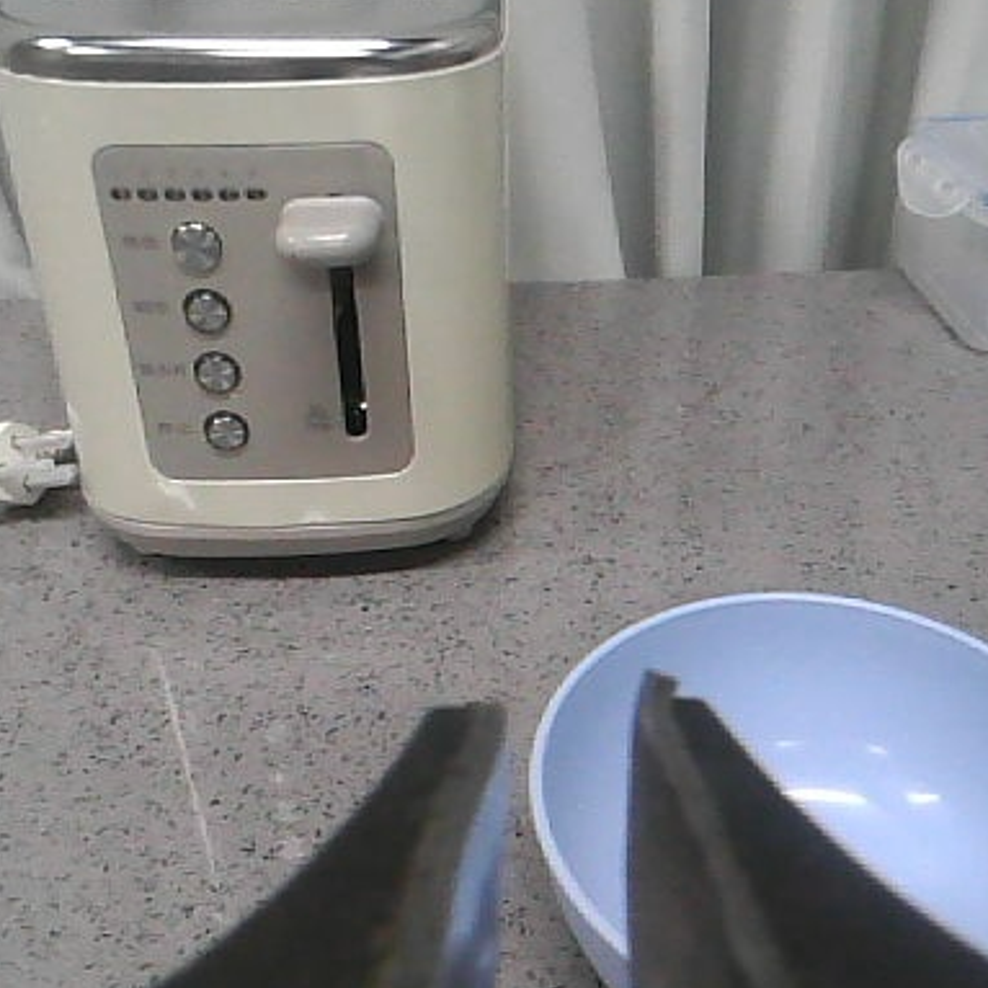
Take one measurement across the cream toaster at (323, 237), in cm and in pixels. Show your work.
Actual size ≈ 13.9 cm
Endpoints: (29, 246), (501, 233)
Size in the image = √((501 - 29)² + (246 - 233)²) = 472 px
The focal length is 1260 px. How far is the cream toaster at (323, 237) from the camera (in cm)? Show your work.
Distance = focal length · actual size / size in the image = 1260 · 13.9 / 472 = 37.1 cm
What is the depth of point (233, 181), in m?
0.356
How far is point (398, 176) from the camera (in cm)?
36.1
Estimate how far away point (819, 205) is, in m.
0.668
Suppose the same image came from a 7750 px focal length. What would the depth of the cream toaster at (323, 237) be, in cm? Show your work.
Distance = focal length · actual size / size in the image = 7750 · 13.9 / 472 = 228.2 cm
